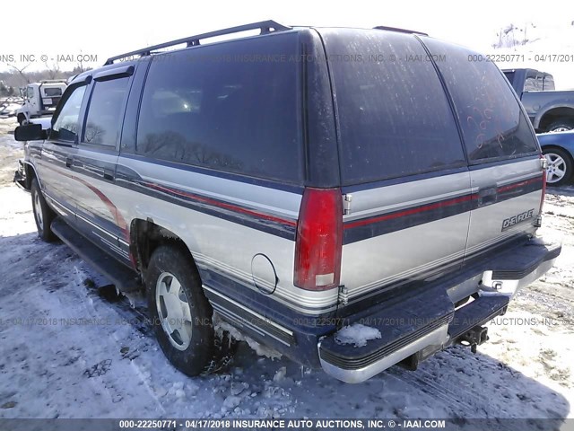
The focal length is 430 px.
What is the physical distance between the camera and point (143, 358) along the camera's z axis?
320 centimetres

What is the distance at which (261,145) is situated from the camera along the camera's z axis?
2.15m

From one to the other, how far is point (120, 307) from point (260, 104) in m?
2.72

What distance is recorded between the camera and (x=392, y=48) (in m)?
2.41

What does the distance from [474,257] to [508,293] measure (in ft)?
1.09

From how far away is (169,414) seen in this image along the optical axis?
2.65 m

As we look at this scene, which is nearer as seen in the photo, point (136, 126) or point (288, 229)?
point (288, 229)

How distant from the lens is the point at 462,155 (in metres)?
2.52

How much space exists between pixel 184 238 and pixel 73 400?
4.35 feet

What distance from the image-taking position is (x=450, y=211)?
7.93ft

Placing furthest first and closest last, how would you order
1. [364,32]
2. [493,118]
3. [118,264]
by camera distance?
[118,264] > [493,118] > [364,32]

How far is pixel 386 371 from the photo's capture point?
2.99 metres

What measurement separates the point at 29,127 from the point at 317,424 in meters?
4.33

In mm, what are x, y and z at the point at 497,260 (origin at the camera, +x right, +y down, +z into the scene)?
(1405, 303, 2861)

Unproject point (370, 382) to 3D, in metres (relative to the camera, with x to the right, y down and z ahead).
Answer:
(0.57, 1.13, 2.89)

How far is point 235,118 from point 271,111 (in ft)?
0.92

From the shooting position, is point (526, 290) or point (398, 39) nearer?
point (398, 39)

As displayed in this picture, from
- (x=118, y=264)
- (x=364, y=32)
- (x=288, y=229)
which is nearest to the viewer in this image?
(x=288, y=229)

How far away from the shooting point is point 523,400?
2.69 meters

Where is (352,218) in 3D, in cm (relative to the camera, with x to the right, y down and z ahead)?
(30, 1, 195)

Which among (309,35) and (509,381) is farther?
(509,381)

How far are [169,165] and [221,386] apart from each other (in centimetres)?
150

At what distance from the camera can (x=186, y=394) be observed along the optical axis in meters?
2.81
